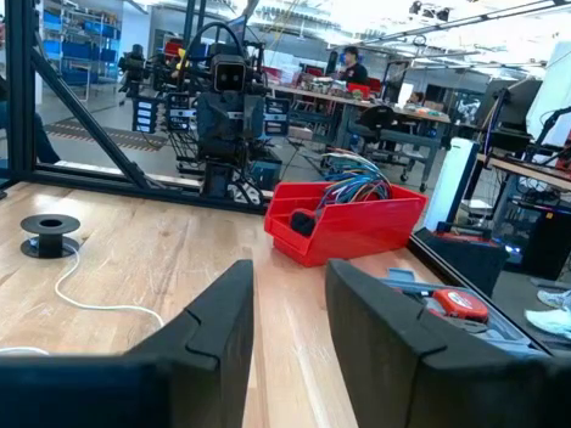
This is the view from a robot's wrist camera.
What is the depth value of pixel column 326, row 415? Estimated at 31.8 centimeters.
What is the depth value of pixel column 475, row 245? Estimated at 219.3 centimeters.
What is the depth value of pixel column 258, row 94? Estimated at 58.5 centimeters.
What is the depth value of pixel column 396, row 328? Estimated at 6.9 centimeters.
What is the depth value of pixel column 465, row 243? Estimated at 218.2 centimeters.
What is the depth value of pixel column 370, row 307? Estimated at 7.8 centimeters.
